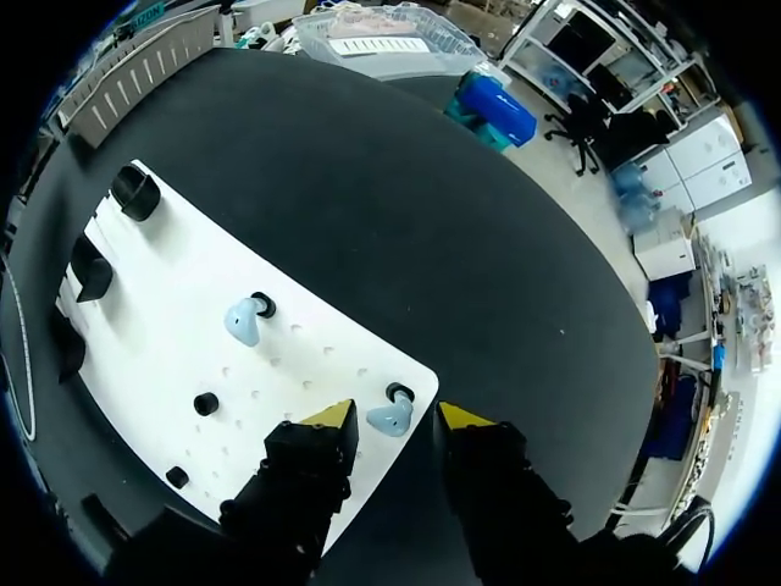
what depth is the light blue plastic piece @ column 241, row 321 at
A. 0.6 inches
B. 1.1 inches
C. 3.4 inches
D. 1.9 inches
C
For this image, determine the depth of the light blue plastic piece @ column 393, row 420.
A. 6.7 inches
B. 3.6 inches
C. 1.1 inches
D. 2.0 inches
B
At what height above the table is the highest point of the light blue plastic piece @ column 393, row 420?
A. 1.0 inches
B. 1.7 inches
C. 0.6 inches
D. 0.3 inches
B
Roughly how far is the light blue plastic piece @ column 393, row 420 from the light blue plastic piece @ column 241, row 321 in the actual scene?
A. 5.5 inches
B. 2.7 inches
B
